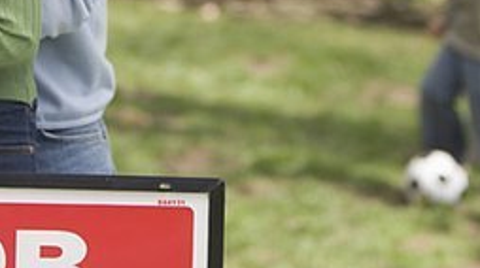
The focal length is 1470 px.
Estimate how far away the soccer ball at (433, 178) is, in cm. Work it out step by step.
Opposite edges: (404, 178), (469, 178)
True size: about 27.9 cm
Apparent size = 469 - 404 = 65 px
Depth = focal length * true size / apparent size = 1470 * 27.9 / 65 = 631.0 cm
